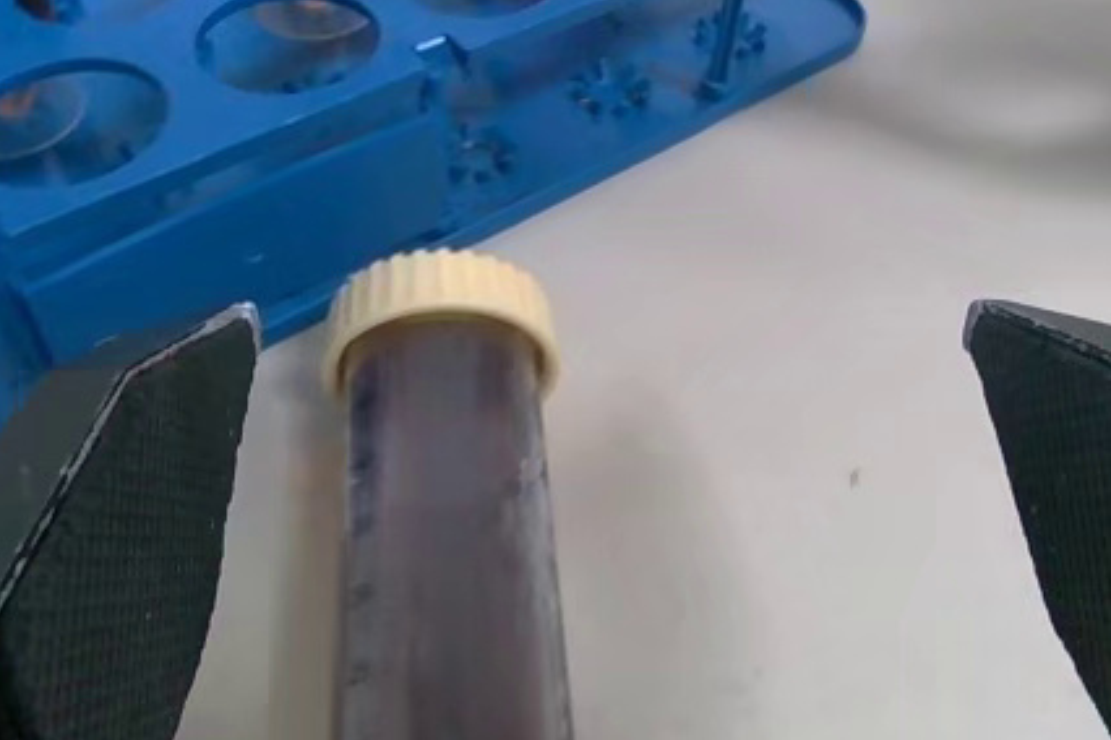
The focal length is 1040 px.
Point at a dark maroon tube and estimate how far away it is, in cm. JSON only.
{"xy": [447, 584], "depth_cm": 12.0}
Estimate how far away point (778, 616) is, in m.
0.144
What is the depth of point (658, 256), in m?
0.192
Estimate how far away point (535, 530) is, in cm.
12.9
